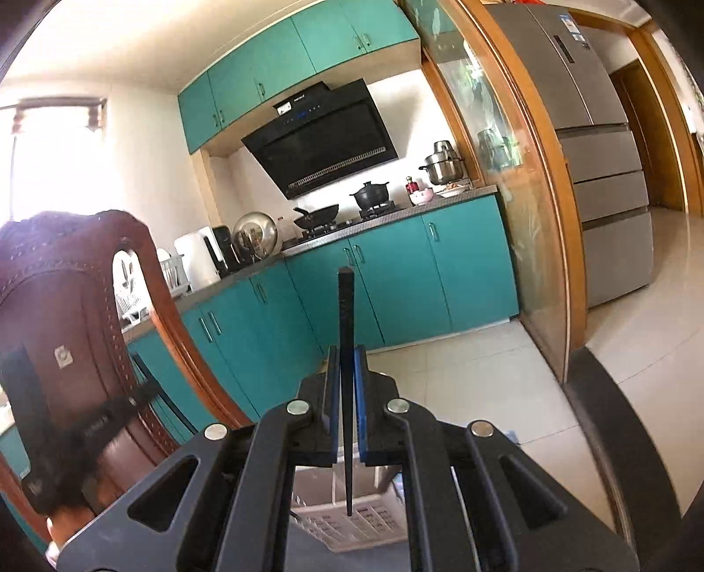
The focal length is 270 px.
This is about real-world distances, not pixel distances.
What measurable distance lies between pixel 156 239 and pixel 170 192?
33.5 cm

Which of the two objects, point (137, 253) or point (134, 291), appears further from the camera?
point (134, 291)

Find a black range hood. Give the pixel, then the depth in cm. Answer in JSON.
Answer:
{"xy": [321, 136], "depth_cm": 148.0}

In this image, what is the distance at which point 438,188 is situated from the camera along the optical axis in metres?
1.443

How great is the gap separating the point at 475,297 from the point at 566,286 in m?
0.641

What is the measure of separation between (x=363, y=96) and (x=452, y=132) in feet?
2.014

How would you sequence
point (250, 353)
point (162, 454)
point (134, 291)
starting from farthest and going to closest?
1. point (250, 353)
2. point (134, 291)
3. point (162, 454)

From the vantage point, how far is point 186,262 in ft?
3.087

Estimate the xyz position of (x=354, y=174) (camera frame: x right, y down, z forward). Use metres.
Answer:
(0.047, -0.735, 1.669)

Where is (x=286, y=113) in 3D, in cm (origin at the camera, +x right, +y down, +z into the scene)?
(-37.3, -105.5, 137.8)

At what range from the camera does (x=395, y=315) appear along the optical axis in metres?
1.466

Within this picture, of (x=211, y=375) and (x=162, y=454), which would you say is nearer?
(x=162, y=454)

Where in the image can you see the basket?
(352, 523)

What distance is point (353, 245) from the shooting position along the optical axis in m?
1.394

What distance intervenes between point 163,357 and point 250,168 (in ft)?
5.198

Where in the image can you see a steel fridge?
(598, 132)

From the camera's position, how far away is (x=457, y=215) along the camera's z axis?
1.225 meters

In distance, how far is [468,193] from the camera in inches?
46.24

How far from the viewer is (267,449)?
2.37 inches

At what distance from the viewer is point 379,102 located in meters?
1.514
